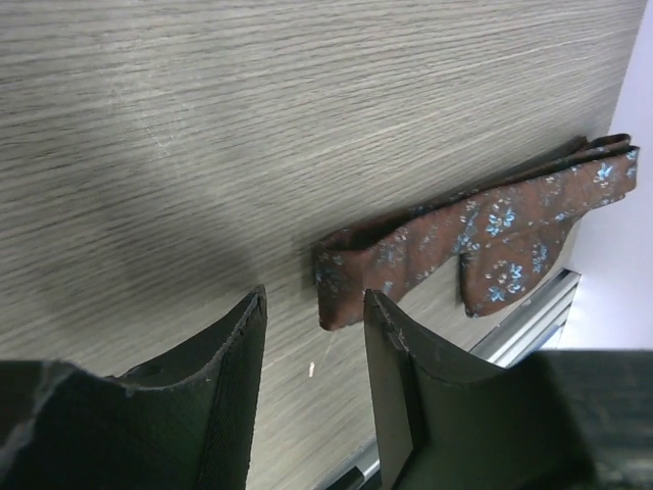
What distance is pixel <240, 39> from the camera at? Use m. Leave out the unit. 0.116
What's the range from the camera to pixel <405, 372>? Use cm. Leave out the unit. 7.5
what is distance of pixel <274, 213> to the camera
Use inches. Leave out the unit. 5.8
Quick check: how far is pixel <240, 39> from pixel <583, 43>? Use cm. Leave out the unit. 25.7
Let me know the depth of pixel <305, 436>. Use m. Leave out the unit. 0.214
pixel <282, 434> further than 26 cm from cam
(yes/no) no
